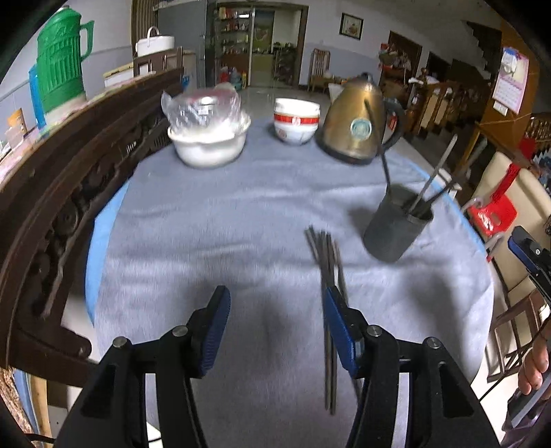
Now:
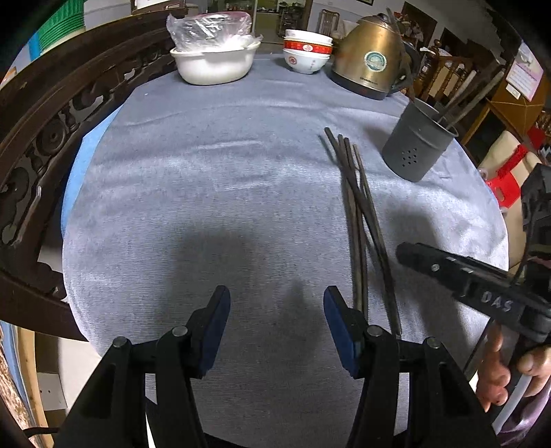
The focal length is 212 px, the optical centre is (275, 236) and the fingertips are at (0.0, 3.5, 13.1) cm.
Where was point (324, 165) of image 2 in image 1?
[307, 266]
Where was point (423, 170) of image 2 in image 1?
[400, 251]
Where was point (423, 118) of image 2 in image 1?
[397, 213]
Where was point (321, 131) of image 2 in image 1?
[306, 226]
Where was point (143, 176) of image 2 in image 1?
[157, 277]
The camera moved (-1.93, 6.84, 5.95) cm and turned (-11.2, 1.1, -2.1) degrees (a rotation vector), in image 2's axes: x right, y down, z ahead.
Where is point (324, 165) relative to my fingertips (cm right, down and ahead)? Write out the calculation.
In image 1: (307, 266)
Lens distortion: too large to triangulate
Depth by eye ≈ 23.4 cm
Right of the camera ≈ 5.8 cm
Down from the camera ≈ -8.4 cm
From the fingertips = (right, down, depth) − fingertips = (5.8, -8.4, 23.4) − (0.0, 3.5, 13.1) = (5.8, -11.9, 10.3) cm
Between the fingers? no
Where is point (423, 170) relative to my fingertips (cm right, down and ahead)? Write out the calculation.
In image 1: (400, 251)
Lens distortion: too large to triangulate
Depth by eye ≈ 22.7 cm
Right of the camera ≈ 20.2 cm
Down from the camera ≈ -9.1 cm
From the fingertips = (right, down, depth) − fingertips = (20.2, -9.1, 22.7) − (0.0, 3.5, 13.1) = (20.2, -12.6, 9.6) cm
Between the fingers? no
